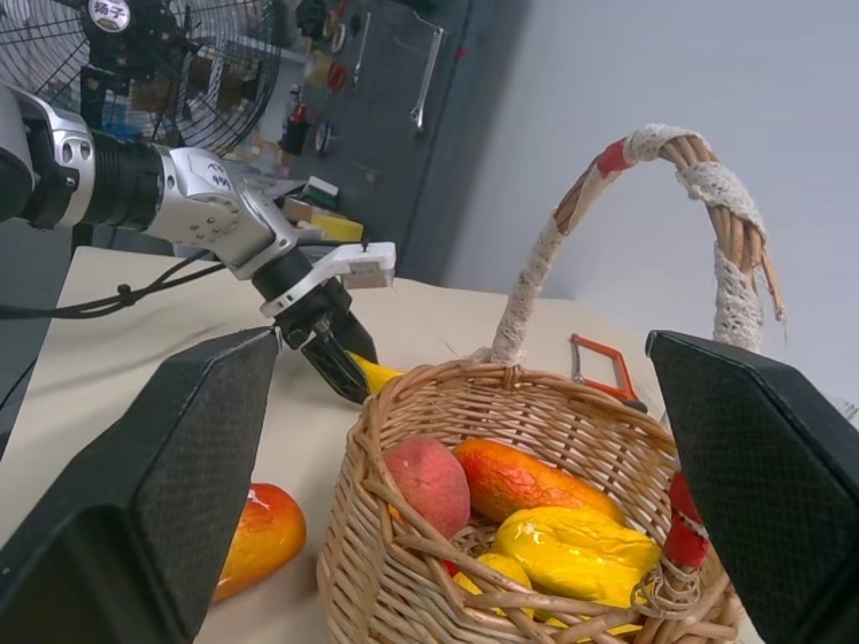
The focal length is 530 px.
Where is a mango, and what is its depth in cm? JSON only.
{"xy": [427, 475], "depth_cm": 28.9}
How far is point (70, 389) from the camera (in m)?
0.365
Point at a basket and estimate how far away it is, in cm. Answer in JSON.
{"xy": [389, 591], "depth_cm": 19.9}
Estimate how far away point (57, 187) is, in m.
0.278
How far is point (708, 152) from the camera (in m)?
0.204
